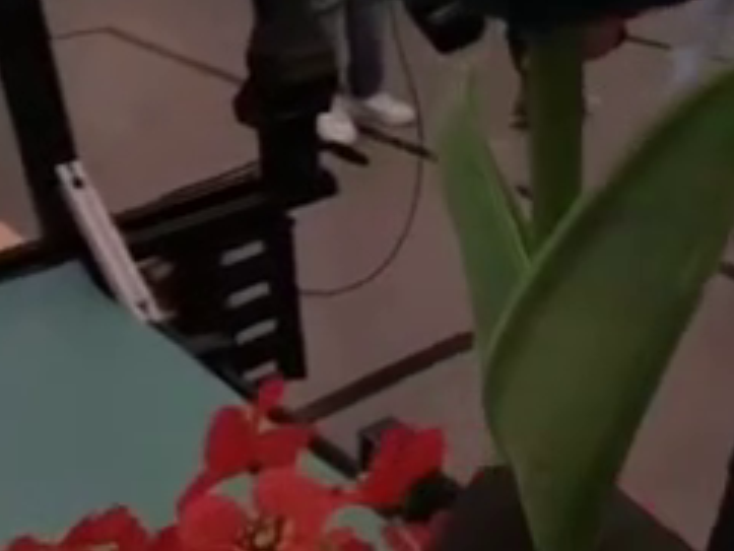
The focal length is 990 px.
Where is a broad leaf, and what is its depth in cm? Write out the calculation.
Pixel: (613, 293)
Edge pixels: (540, 253), (688, 317)
Size in pixels = sqrt((688 - 540)**2 + (317 - 253)**2) = 161 px
True size ~ 1.4 cm
Depth = focal length * true size / size in pixels = 990 * 1.4 / 161 = 8.6 cm
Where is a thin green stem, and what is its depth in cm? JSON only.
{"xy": [552, 74], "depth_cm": 8.5}
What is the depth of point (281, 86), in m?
0.943
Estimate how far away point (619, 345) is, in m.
0.085
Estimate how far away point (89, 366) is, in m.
0.731
